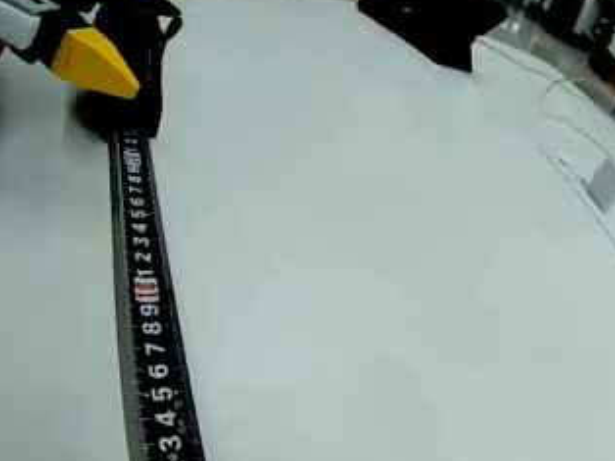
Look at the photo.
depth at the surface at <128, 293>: 17 cm.
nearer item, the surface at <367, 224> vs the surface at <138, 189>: The surface at <138, 189>.
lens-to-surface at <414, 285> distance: 23 cm.
